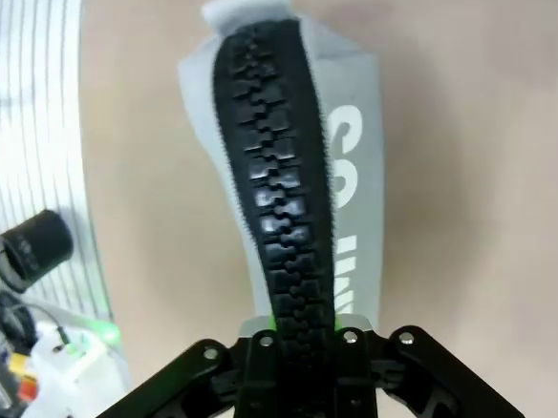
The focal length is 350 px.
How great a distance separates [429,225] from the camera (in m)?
0.17

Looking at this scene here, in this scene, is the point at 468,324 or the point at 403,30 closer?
the point at 403,30

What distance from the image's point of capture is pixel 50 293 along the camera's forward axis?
18.53 inches

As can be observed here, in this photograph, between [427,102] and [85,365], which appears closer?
[427,102]

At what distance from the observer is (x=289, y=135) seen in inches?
3.43

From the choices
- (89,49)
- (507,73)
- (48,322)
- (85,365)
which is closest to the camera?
(507,73)

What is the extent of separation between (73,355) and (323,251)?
51.0 centimetres

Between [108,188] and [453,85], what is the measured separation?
211 mm

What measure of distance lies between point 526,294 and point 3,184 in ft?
2.10

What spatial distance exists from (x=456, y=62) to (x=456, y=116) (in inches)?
1.07

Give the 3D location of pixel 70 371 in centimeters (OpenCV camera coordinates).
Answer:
(-30.2, 23.4, 40.0)

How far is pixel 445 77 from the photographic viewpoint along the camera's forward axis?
0.15 metres

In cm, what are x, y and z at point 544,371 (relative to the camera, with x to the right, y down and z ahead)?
(20.4, 12.5, 19.0)

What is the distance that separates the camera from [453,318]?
0.19 metres

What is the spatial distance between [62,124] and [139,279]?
264 millimetres

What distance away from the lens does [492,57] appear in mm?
138

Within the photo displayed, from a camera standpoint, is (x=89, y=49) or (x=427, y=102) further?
(x=89, y=49)

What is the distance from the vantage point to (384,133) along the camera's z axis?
164 mm

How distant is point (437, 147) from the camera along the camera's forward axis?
0.16 meters

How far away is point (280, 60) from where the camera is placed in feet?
0.27

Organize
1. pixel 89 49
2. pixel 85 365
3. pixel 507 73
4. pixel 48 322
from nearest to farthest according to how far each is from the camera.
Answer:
pixel 507 73
pixel 89 49
pixel 85 365
pixel 48 322

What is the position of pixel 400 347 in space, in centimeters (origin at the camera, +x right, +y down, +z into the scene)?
(3.7, 4.2, 9.6)
